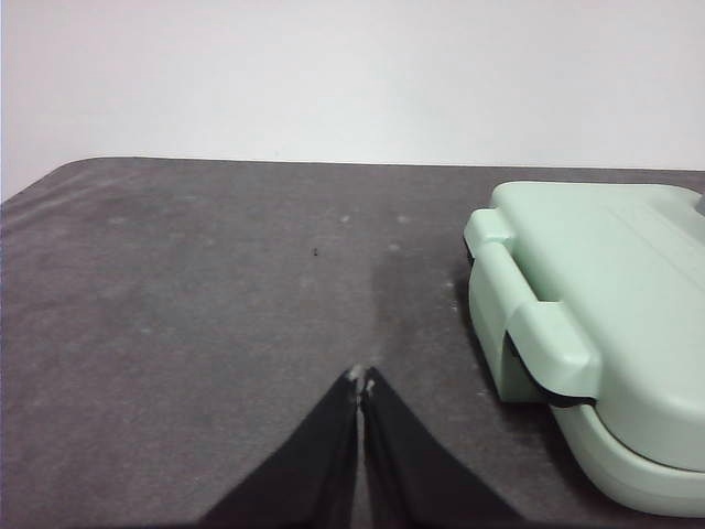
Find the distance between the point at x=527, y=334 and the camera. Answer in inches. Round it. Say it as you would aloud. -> ten inches
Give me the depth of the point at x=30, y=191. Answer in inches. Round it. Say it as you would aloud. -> twenty-three inches
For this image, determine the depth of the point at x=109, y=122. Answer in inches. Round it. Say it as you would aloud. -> twenty-seven inches
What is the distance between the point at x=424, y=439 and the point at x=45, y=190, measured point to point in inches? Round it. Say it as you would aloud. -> twenty-five inches
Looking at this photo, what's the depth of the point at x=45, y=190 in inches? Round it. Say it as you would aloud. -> twenty-three inches
